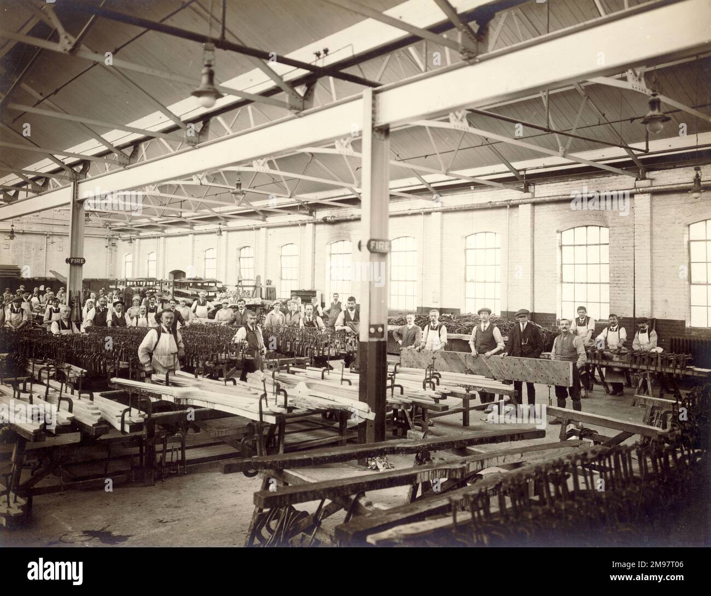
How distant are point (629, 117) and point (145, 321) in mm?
11887

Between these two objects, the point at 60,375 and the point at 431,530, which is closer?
the point at 431,530

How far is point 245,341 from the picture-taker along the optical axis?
9469 millimetres

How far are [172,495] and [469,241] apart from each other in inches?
498

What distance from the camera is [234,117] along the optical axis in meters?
10.7

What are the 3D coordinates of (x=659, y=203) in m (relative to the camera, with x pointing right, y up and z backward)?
(6.99, 2.18, -12.23)

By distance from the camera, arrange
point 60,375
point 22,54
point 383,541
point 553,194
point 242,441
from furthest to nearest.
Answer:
point 553,194 > point 22,54 > point 60,375 > point 242,441 > point 383,541

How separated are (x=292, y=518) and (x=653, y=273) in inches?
448

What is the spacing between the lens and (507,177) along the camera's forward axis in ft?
47.4

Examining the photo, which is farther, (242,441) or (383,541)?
(242,441)

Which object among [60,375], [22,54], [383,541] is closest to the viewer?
[383,541]

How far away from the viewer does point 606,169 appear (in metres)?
11.8

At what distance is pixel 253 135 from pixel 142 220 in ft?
64.7

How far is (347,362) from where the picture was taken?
10.4 meters

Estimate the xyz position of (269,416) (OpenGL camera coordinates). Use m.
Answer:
(-0.89, -1.22, -5.49)

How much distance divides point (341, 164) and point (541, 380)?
9.93 meters

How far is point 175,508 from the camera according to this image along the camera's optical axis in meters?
4.93

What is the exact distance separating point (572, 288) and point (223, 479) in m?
11.1

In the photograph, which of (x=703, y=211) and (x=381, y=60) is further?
(x=703, y=211)

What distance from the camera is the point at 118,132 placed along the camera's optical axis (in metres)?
11.5

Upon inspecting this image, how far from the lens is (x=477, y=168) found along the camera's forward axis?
14.7m

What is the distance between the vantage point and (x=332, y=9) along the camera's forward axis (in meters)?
7.31

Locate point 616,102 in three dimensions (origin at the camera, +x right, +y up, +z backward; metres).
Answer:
(5.34, 4.01, -10.89)
